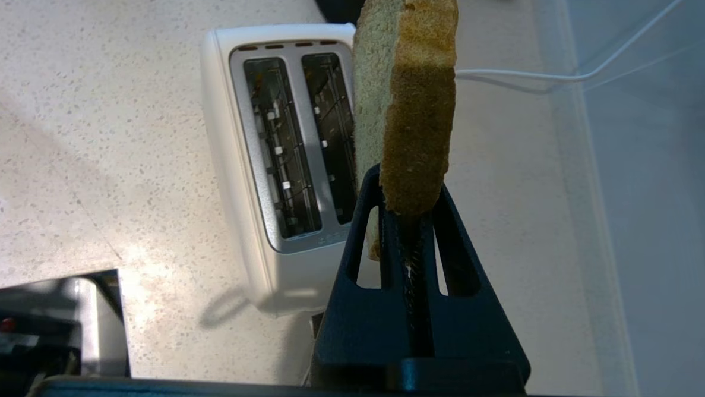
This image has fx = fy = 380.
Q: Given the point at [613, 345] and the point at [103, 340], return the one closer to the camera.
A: the point at [103, 340]
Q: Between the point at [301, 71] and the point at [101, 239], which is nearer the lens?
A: the point at [301, 71]
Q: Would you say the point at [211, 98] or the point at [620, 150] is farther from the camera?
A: the point at [620, 150]
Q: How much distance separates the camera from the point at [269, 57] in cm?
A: about 27.0 centimeters
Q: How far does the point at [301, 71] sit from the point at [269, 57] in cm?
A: about 2.4 centimeters
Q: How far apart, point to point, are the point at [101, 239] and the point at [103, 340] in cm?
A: about 9.8 centimeters
